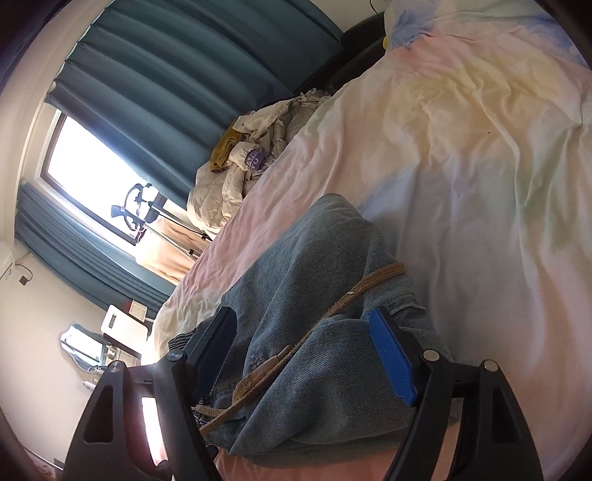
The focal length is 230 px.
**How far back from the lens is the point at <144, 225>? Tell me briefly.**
The point at <144, 225> is at a depth of 45.2 inches.

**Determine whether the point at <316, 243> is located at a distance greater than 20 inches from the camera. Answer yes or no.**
No

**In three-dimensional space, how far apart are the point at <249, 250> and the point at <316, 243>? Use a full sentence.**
The straight-line distance between the point at <249, 250> and the point at <316, 243> is 10.7 inches.

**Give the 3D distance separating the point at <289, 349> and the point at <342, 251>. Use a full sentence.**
A straight line from the point at <289, 349> to the point at <342, 251> would be 3.7 inches long.

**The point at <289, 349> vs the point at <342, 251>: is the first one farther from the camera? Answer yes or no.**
No

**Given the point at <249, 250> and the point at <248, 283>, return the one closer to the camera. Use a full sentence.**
Between the point at <249, 250> and the point at <248, 283>, the one that comes first in depth is the point at <248, 283>.

